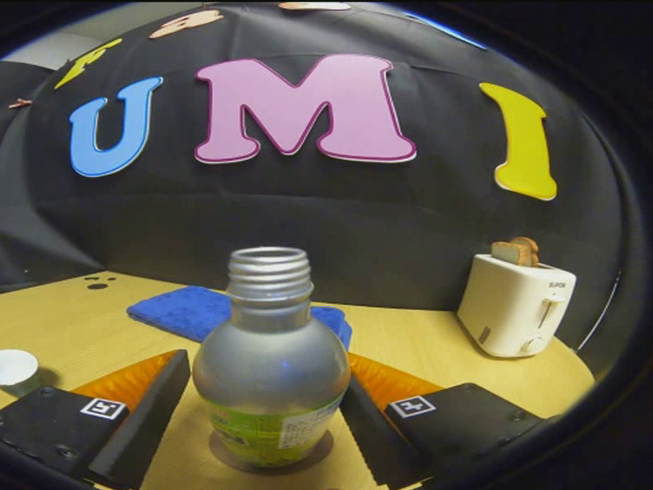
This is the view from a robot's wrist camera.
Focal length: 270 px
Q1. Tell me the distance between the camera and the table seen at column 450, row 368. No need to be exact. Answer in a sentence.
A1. The camera sees the table seen at column 450, row 368 at a depth of 288 millimetres.

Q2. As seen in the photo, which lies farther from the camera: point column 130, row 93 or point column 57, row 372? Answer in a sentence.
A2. Of point column 130, row 93 and point column 57, row 372, the more remote from the camera is point column 130, row 93.

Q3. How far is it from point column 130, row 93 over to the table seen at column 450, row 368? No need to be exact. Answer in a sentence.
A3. As the crow flies, point column 130, row 93 to the table seen at column 450, row 368 is 819 millimetres.

